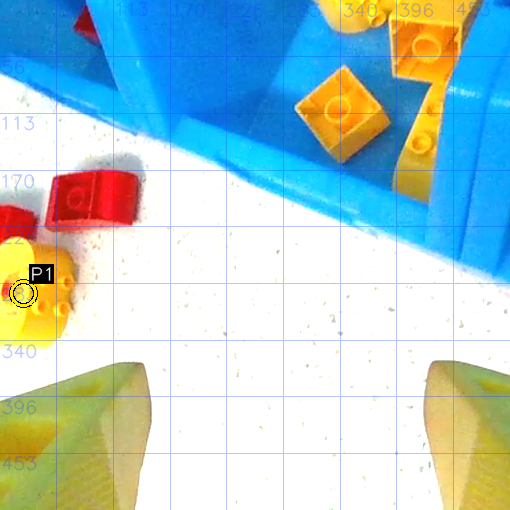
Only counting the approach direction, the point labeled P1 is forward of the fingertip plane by 0.171 meters.
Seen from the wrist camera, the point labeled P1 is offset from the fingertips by 0.146 meters to the left.
